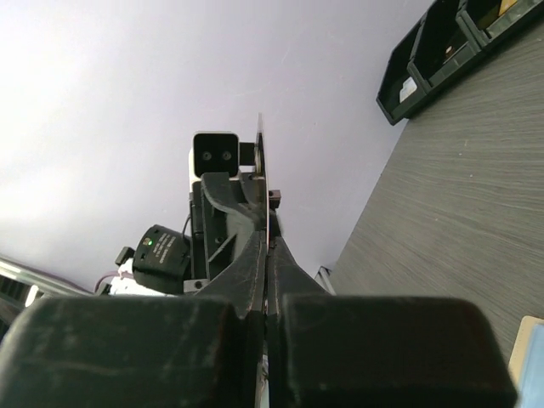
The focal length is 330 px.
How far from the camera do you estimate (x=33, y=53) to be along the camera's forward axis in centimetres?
70.0

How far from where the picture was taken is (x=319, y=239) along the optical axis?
0.81 meters

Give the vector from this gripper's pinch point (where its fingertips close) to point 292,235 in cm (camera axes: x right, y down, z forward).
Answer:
(5.0, 5.7, 65.3)

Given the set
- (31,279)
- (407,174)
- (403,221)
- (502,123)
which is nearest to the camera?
(502,123)

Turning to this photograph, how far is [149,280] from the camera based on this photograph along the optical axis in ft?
1.05

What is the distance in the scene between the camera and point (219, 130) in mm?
749

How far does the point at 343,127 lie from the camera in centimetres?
76.1

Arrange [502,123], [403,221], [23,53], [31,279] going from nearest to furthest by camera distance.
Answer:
[502,123] < [403,221] < [23,53] < [31,279]

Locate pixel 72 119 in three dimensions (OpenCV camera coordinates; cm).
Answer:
(-44.3, -18.6, 72.8)

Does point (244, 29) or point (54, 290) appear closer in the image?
point (244, 29)

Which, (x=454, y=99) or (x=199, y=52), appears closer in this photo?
(x=454, y=99)

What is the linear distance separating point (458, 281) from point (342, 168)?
0.44 meters

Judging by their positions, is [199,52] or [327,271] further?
[327,271]

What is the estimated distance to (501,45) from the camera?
1.541 ft

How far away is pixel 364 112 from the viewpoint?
75.8 centimetres

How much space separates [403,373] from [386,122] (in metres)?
0.80

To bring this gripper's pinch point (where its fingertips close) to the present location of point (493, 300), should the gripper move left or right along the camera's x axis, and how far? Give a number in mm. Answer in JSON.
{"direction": "right", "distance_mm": 214}

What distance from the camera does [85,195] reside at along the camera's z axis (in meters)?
0.76

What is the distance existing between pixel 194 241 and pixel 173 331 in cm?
23.7

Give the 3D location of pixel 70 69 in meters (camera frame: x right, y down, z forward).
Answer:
(-0.435, -0.289, 0.709)

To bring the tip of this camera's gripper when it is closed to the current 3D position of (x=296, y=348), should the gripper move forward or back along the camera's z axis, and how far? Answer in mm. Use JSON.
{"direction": "back", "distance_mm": 117}

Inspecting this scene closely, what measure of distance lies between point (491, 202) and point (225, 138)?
303 millimetres

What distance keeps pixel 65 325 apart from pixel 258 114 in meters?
0.74

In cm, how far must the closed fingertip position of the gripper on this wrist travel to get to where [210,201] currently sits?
9.9

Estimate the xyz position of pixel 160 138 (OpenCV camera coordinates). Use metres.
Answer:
(-0.254, -0.145, 0.746)

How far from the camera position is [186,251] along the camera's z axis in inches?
12.64

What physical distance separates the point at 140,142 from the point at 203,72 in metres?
0.21
